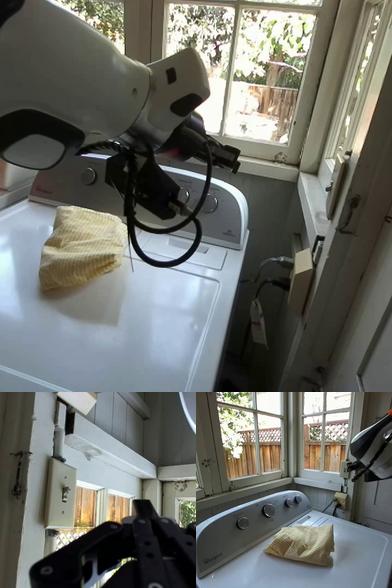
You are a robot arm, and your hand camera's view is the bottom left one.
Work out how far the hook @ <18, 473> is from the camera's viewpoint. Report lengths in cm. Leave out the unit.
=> 29.6
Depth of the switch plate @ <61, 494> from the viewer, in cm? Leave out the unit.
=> 33.3
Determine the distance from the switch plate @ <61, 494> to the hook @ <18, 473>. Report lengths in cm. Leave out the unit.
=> 7.4
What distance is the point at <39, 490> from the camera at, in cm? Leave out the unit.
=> 30.9
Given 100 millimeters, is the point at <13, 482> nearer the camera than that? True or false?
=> False
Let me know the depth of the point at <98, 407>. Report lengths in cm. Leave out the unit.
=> 52.9
